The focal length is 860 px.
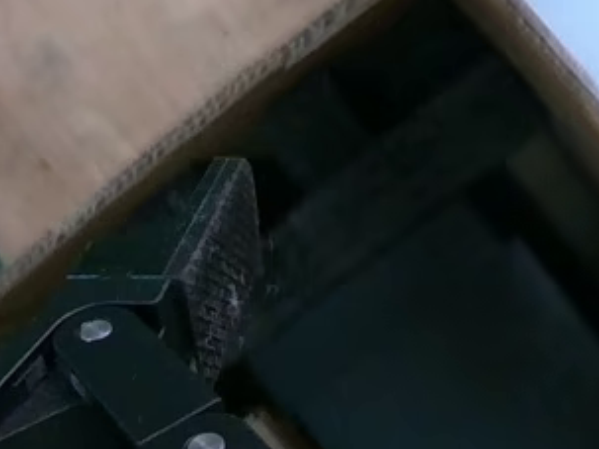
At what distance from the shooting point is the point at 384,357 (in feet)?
1.55

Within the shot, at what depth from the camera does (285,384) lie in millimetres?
482

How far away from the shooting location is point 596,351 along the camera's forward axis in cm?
45.2

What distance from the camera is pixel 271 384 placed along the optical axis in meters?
0.48

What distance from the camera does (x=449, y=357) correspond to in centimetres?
46.6

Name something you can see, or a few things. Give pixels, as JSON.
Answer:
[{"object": "large cardboard box", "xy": [135, 28]}]
